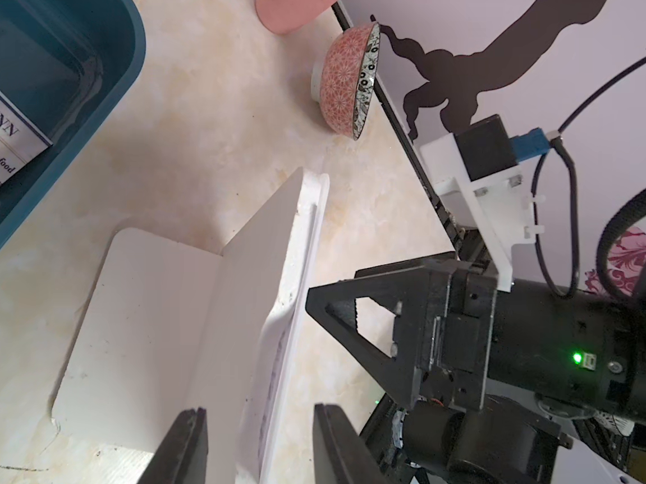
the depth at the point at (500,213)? 9.5 in
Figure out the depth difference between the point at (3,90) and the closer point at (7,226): 1.9 in
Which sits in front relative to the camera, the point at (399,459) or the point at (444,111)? the point at (399,459)
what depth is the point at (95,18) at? 9.9 in
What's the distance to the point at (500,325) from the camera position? 8.8 in
